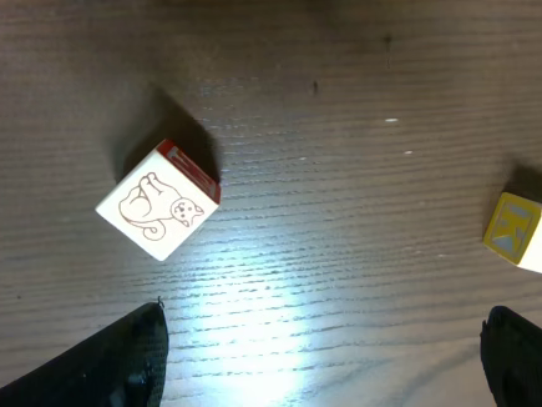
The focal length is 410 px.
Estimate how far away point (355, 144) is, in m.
0.184
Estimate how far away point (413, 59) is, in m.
0.180
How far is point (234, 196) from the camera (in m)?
0.177
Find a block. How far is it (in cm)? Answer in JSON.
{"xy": [163, 200], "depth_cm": 14.1}
